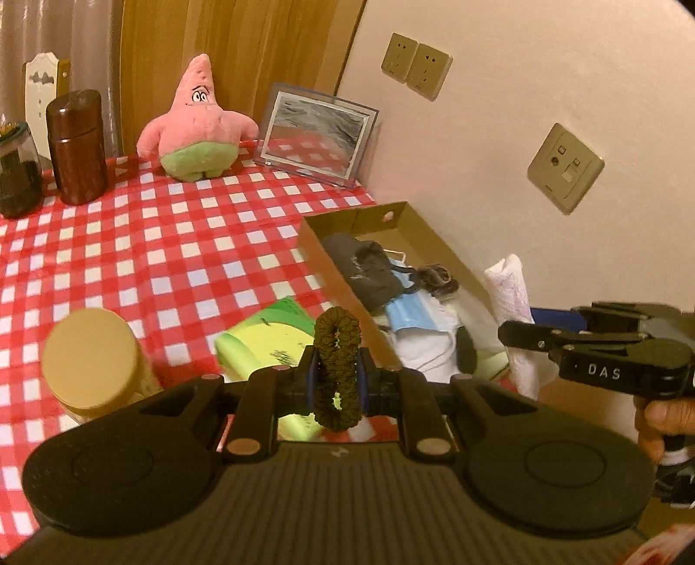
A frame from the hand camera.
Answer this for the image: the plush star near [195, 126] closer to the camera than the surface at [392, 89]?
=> yes
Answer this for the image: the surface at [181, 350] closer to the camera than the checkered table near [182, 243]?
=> yes
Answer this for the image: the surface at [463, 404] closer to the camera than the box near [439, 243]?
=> yes
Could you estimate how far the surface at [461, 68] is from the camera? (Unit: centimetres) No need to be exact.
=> Close to 41 cm.
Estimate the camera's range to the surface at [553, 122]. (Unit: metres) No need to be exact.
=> 0.31 m from the camera.
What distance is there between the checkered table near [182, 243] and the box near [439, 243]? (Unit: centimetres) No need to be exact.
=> Looks like 41 cm.
